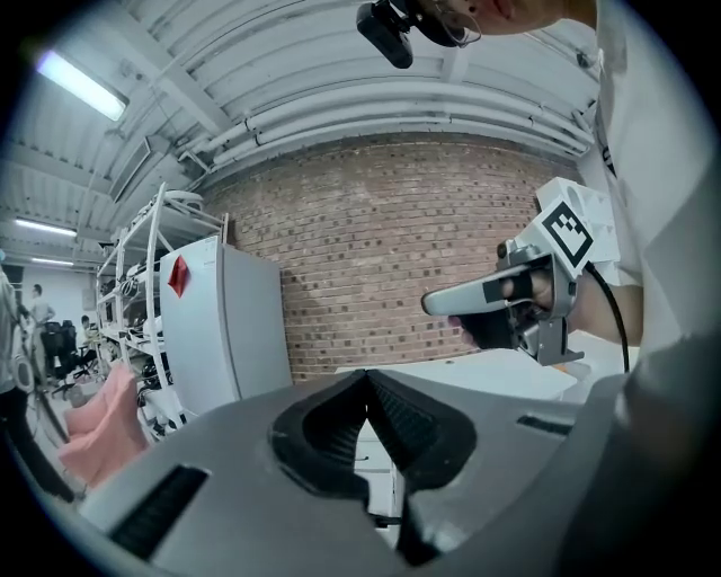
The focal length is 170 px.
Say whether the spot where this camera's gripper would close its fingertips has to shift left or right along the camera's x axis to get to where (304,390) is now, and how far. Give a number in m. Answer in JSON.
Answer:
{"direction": "left", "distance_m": 0.035}

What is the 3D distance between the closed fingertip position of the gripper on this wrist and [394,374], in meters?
0.018

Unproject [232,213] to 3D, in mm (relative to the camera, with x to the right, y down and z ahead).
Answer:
(-1160, -657, 1252)

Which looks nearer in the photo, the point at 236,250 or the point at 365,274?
the point at 236,250

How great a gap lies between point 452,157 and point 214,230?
2.040 meters

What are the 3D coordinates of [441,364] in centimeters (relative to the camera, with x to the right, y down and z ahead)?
(50.5, 49.6, 95.3)

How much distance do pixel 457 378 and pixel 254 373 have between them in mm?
1056

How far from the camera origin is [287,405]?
6.3 cm

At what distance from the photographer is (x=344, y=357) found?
43.74 inches

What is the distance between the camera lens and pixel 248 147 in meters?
0.987

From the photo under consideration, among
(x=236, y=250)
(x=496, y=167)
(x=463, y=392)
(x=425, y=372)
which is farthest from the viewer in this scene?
(x=496, y=167)

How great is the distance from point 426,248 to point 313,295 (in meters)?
0.833

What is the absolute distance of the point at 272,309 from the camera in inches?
38.08

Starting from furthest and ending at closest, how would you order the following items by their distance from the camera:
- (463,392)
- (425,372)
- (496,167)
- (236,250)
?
1. (496,167)
2. (425,372)
3. (236,250)
4. (463,392)

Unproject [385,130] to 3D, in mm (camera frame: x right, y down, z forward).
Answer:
(213, -1327, 1131)

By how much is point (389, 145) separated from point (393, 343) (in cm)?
151.4

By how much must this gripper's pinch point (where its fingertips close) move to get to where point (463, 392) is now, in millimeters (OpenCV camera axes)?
(40, -3, -45)

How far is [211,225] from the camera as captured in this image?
1048mm

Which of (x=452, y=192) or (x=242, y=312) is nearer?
(x=242, y=312)

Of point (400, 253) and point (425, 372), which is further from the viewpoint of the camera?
point (400, 253)

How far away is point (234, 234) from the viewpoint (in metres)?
1.238

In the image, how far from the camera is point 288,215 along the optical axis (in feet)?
3.900

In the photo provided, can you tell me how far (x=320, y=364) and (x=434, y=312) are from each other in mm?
1152

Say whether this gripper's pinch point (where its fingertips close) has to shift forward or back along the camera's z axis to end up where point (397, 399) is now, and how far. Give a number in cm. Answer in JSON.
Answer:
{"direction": "back", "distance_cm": 3.9}

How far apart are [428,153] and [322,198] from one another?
921 mm

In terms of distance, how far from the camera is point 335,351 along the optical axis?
1.119m

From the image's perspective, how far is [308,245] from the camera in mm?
1164
